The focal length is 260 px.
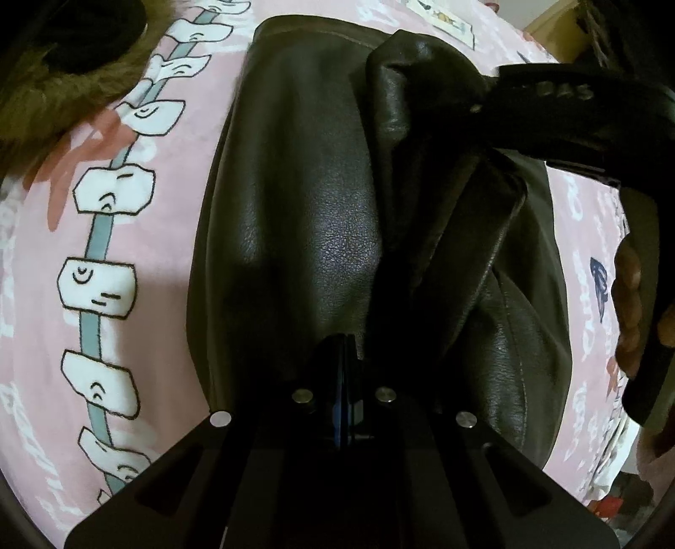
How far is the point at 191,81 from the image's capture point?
8.30 inches

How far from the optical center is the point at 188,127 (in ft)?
0.69

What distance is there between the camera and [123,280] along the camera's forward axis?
0.18 meters

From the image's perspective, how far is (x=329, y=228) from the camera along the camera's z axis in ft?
0.45

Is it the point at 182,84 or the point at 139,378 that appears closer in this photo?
the point at 139,378

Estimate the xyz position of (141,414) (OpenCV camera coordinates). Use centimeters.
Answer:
(-18.6, 12.7, 16.5)

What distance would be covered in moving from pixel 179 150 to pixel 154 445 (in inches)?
11.64

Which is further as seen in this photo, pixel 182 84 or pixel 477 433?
pixel 182 84

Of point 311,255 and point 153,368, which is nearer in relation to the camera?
point 311,255

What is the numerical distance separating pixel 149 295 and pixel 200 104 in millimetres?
215

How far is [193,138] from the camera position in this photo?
0.692 feet

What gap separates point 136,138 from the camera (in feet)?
0.62

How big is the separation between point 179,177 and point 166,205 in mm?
31

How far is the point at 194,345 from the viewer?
186 mm

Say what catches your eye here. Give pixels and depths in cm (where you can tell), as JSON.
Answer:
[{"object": "dark fur-trimmed hood", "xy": [63, 63]}, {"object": "pink printed bedspread", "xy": [38, 262]}, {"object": "black leather jacket", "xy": [304, 211], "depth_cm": 13.7}]

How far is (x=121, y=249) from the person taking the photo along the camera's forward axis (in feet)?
0.59

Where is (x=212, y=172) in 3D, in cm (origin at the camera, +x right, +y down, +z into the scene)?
(-11.9, -10.0, 20.8)

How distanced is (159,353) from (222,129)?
0.743ft
